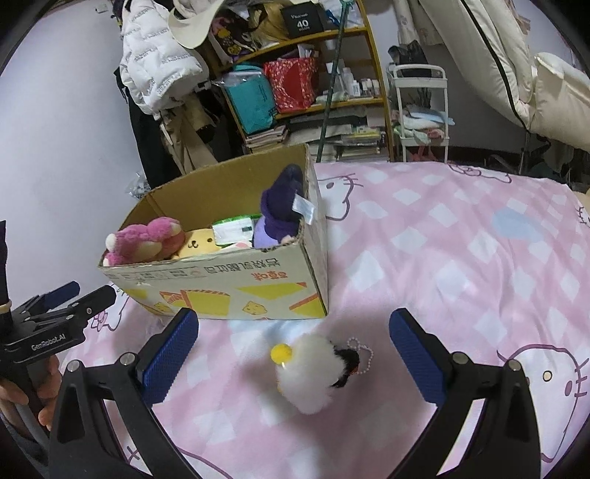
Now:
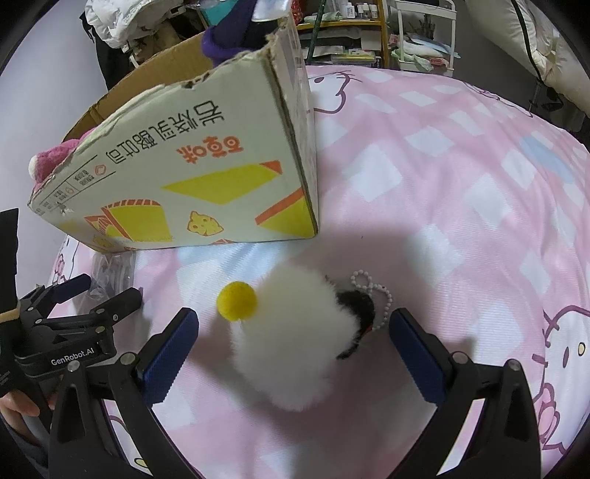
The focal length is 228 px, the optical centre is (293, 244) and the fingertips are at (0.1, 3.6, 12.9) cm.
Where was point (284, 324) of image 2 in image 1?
[305, 368]
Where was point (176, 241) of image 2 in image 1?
[229, 316]
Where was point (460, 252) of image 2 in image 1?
[424, 321]
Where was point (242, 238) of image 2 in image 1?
[277, 317]
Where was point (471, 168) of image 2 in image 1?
[439, 258]
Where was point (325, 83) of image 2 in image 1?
[335, 189]
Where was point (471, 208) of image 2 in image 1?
[435, 288]
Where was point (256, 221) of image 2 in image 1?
[289, 308]
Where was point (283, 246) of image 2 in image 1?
[304, 322]
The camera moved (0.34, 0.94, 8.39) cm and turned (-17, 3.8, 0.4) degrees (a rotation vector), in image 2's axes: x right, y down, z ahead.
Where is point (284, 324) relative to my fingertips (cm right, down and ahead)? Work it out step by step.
Same point in image 1: (305, 368)
Lens distortion: too large to triangulate
Estimated depth ≈ 10.7 cm
Right of the camera = (x − centre x) × depth / focal length = (284 − 293) × 10.7 / 228 = -0.4 cm
Down from the camera = (y − centre y) × depth / focal length = (324 − 244) × 10.7 / 228 = 3.8 cm
From the fingertips = (right, down, depth) − fingertips = (-0.4, 3.8, 10.7) − (0.1, 3.6, 12.9) = (-0.5, 0.2, -2.2) cm
Is that point where the fingertips would close? yes
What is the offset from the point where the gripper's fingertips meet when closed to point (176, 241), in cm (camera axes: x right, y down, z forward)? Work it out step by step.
Same point in image 1: (229, 316)
Lens distortion: too large to triangulate
Estimated depth ≈ 14.9 cm
Right of the camera ≈ -8.5 cm
Down from the camera ≈ -0.2 cm
From the fingertips = (right, down, depth) − fingertips = (-8.5, -0.2, 14.9) − (0.1, 3.6, 12.9) = (-8.6, -3.8, 2.0) cm
Is that point where the fingertips would close? no
